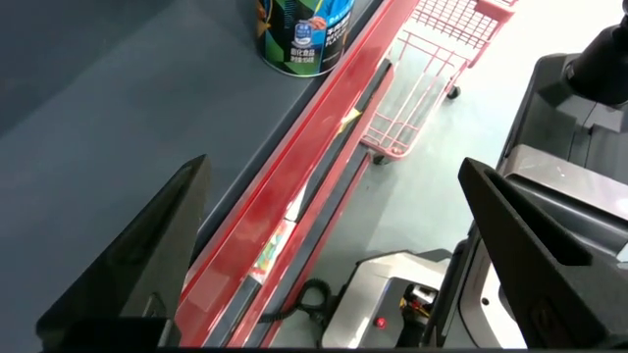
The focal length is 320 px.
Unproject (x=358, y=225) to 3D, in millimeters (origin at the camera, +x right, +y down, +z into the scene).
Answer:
(180, 165, 1261)

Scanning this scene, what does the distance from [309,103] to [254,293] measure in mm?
431

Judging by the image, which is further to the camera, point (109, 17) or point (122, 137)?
point (109, 17)

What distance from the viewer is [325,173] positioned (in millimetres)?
693

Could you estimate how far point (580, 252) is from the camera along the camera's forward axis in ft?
0.28

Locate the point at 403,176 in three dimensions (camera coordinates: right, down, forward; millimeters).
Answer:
(389, -26, 1372)

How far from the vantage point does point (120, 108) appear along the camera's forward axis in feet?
0.73

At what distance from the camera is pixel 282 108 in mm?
231

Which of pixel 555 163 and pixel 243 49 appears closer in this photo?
pixel 243 49

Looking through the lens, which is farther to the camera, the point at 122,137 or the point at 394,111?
the point at 394,111

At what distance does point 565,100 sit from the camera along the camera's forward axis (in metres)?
0.45

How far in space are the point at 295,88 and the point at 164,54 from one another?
0.347ft

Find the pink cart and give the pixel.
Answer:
(423,59)

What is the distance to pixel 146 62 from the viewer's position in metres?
0.24

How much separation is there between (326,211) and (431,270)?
0.38 metres

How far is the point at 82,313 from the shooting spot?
0.221 feet

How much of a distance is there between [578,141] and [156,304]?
0.52 metres

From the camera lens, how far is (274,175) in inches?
8.35
